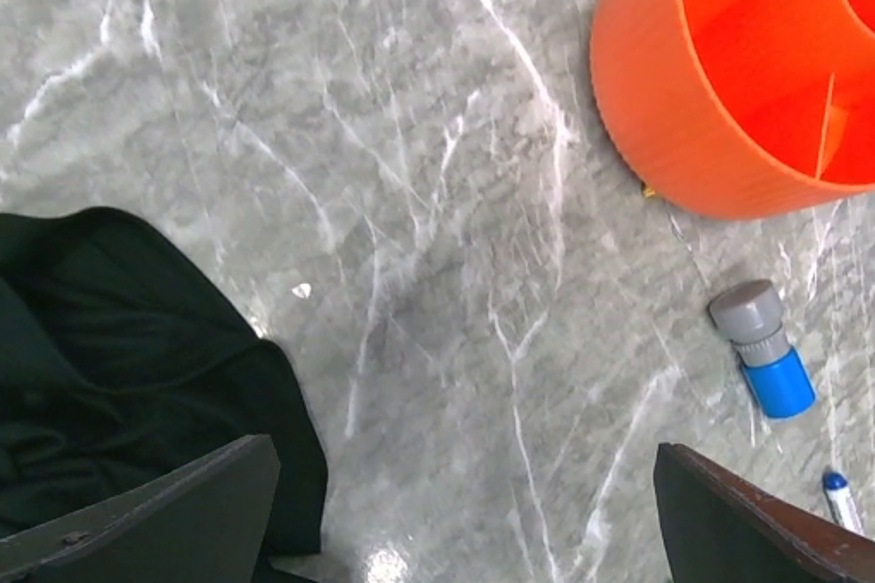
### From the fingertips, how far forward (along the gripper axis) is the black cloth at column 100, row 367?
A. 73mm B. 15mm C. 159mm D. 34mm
A

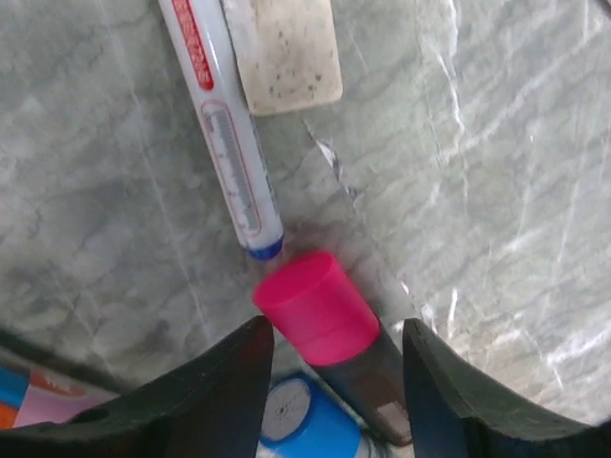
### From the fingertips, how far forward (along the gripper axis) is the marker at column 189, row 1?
11mm

